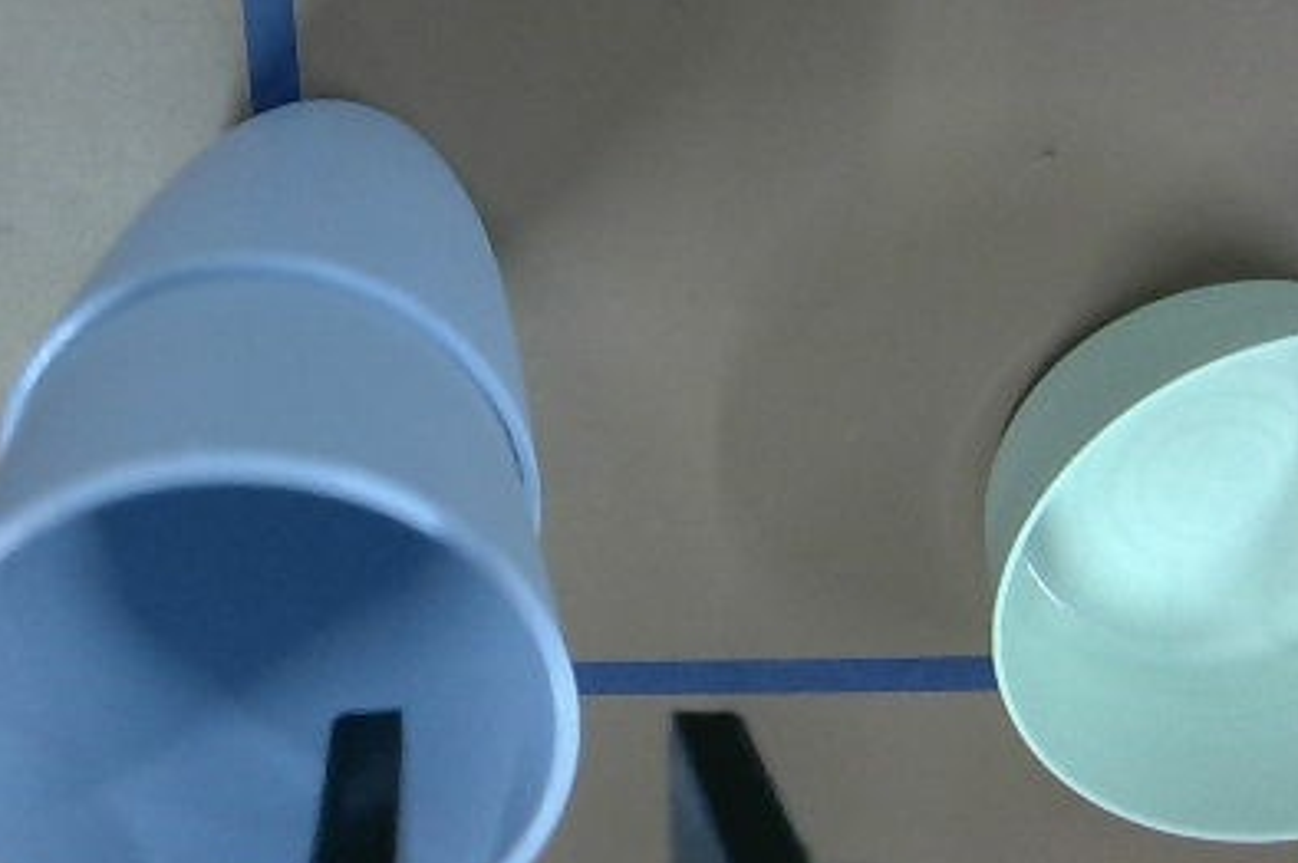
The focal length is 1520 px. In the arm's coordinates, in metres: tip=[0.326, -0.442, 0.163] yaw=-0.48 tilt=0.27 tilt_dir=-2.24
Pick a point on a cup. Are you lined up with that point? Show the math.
Cup: pixel (1227, 489)
Where the gripper would land: (538, 712)
Error right in the image ≈ 0.152 m
Error up in the image ≈ -0.053 m (measured parallel to the ground, though from here the point appears above the landing spot)
Image right, in the arm's axes = (cos(yaw), sin(yaw)) = (cos(-0.48), sin(-0.48)) = (0.887, -0.462)
Image up, in the arm's axes = (-sin(yaw), cos(yaw)) = (0.462, 0.887)
Move = error right × image right + error up × image up = 0.152 × (0.887, -0.462) + (-0.053) × (0.462, 0.887) = (0.110, -0.117) m
New position = tip + move = (0.326, -0.442) + (0.110, -0.117) = (0.436, -0.559) m
Distance to move = √(0.110² + (-0.117)²) = 0.161 m
Lined up (within 0.02 m)? 0.161 ≥ 0.02, so no
